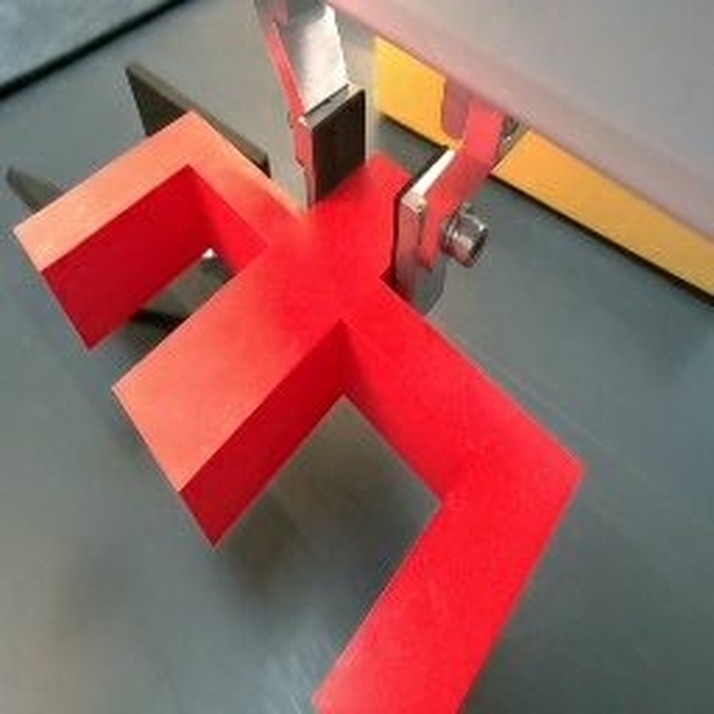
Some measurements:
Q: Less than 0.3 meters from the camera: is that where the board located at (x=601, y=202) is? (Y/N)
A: Y
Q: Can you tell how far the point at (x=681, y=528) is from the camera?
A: ~0.172 meters
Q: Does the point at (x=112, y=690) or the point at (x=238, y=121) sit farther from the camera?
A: The point at (x=238, y=121)
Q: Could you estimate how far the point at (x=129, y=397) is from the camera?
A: ~0.117 meters
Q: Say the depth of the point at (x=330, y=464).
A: ~0.189 meters
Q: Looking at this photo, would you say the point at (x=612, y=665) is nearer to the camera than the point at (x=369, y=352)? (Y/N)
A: N
